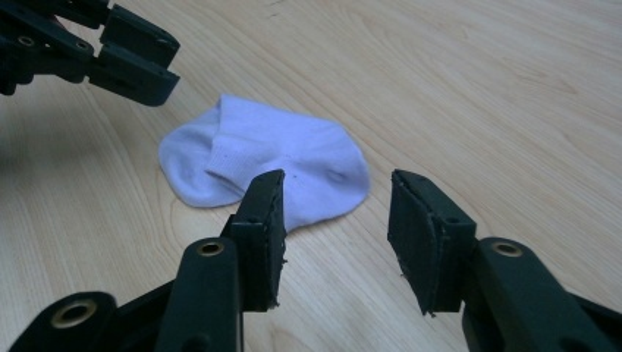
Operator: I'd like the distance from the camera to point (524, 228). Use cm. Reply in plain English.
Robot: Relative to the camera, point (524, 228) sits at a depth of 17.8 cm.
Operator: If I'm looking through this camera, how far away is the sock at (294, 157)? Use cm. Reply in plain English.
Robot: Along the camera's viewing axis, the sock at (294, 157) is 19.9 cm out.
Operator: Estimate depth: point (173, 100). Use cm. Reply in plain English.
Robot: The photo places point (173, 100) at a depth of 24.7 cm.
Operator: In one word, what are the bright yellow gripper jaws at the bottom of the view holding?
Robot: Nothing, and they're black.
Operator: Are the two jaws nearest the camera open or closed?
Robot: They are open.
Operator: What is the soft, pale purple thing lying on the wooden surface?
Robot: It is a sock.
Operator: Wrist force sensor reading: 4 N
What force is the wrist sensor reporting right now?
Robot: 4 N
